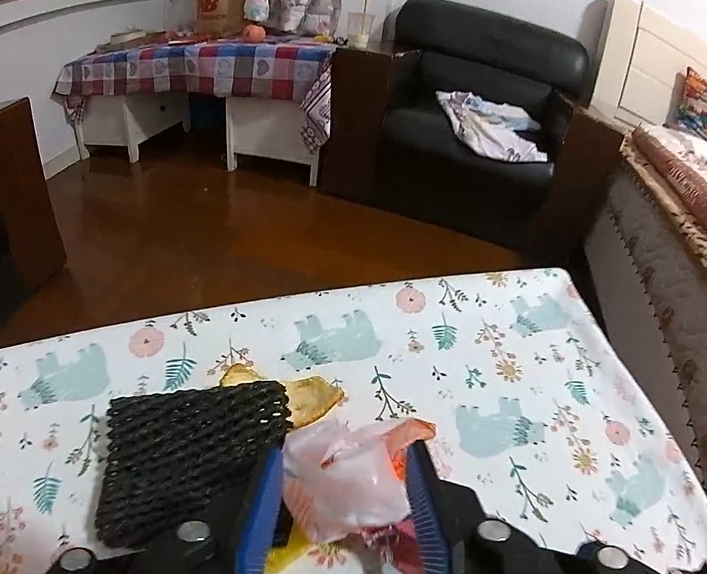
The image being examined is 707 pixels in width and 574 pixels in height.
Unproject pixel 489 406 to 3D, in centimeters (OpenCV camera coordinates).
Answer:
(8.9, 7.5, 24.6)

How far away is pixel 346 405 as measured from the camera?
0.768 ft

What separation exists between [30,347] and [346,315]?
22.8cm

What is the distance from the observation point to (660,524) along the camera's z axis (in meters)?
0.181

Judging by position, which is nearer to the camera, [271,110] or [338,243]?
[338,243]

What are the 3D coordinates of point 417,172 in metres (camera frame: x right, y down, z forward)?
(0.202, -0.368, 1.263)

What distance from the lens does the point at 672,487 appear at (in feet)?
0.657

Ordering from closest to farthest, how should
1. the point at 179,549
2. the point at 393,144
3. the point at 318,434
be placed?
the point at 179,549 < the point at 318,434 < the point at 393,144

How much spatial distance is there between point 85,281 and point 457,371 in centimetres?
112.1

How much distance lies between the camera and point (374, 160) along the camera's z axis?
1302 mm

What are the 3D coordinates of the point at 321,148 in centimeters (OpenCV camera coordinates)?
(-10.6, -47.9, 135.4)

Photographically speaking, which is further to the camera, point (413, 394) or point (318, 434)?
point (413, 394)

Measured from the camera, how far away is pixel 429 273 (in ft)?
3.887

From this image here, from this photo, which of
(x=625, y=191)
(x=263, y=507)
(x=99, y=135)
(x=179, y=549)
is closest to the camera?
(x=179, y=549)

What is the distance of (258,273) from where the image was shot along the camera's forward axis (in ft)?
3.622

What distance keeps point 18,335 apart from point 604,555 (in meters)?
1.205

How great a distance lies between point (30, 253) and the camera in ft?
2.831

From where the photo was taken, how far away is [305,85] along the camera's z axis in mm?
1249

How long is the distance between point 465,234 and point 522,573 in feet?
4.501

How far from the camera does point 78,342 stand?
0.226 metres

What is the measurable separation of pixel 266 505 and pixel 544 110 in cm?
168.1

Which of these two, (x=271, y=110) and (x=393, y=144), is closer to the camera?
(x=393, y=144)

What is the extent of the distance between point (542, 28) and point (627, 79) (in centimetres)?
41.0
